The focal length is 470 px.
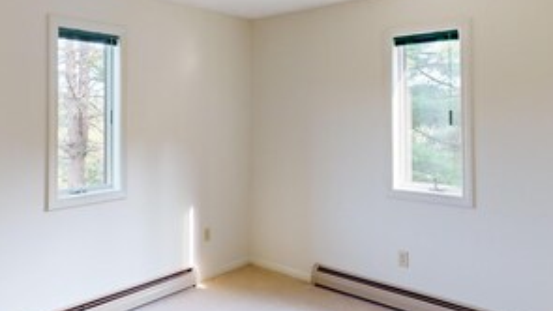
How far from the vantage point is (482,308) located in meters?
3.33

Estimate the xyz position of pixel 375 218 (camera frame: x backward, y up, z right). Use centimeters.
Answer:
(-376, -46, 73)

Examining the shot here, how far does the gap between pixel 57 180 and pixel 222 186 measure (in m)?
1.59

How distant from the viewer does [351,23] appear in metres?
3.76

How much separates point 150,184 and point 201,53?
47.4 inches

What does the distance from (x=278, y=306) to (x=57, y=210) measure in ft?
5.71

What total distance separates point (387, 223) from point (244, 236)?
1.43 meters

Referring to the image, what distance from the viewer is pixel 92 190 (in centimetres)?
329

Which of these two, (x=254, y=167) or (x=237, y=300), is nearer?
(x=237, y=300)

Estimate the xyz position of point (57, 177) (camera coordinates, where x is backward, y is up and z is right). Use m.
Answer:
(-2.98, -0.14, -1.44)

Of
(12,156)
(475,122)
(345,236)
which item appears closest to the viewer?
(12,156)

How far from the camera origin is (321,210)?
160 inches

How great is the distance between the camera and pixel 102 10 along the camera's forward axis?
3127mm

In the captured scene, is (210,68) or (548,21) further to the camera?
(210,68)

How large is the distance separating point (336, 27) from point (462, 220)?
1.73 m

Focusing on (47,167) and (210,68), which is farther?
(210,68)

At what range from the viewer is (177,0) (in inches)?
143

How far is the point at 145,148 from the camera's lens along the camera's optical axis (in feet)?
11.7

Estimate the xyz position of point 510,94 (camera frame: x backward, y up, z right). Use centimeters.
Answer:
(-309, 40, 146)

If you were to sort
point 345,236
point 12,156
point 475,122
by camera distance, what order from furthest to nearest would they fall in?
point 345,236 → point 475,122 → point 12,156

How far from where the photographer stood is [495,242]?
3.24 meters

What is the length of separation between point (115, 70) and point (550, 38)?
285 centimetres

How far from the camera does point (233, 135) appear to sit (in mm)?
4348
